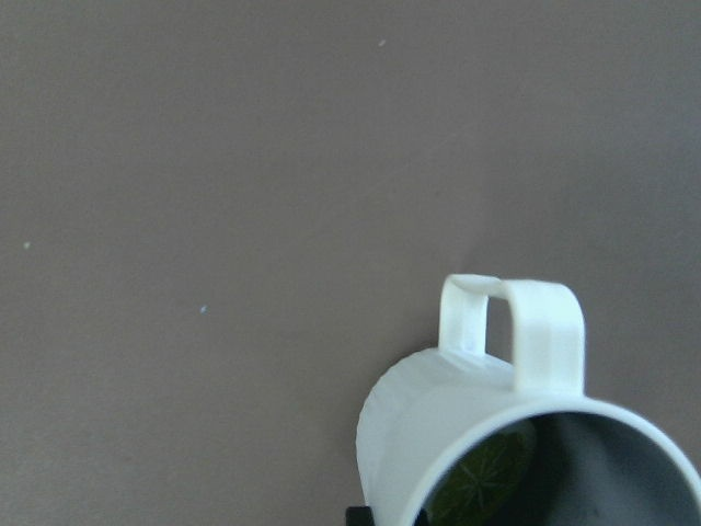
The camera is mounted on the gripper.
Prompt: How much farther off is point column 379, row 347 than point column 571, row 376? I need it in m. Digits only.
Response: 0.046

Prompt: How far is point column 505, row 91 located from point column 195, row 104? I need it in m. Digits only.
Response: 0.124

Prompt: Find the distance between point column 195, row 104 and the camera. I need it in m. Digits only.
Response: 0.204

